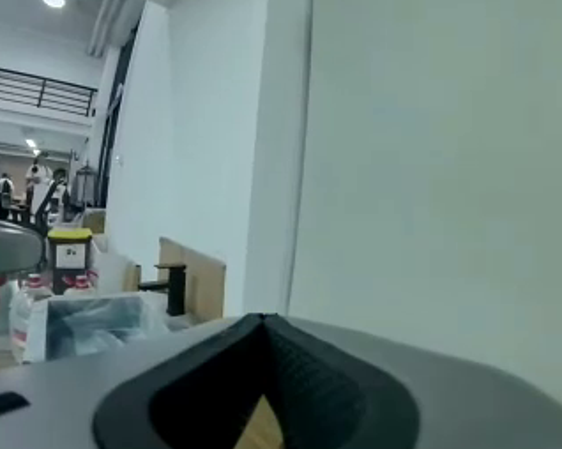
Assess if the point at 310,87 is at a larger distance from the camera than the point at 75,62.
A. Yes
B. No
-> B
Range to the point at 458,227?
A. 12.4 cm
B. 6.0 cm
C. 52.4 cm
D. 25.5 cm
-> C
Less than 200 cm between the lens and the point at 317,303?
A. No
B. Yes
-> B
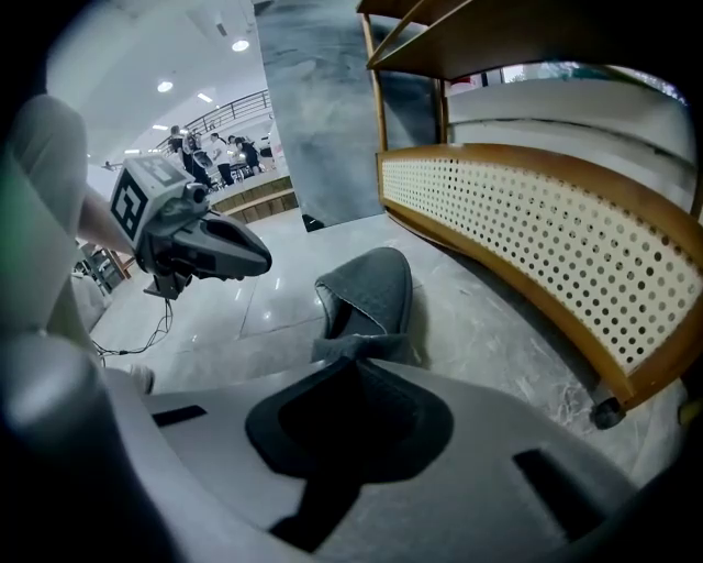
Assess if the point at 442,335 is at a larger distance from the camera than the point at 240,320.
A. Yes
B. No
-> B
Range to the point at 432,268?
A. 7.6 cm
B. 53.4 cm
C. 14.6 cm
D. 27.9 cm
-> D
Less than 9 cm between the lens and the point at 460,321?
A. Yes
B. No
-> B
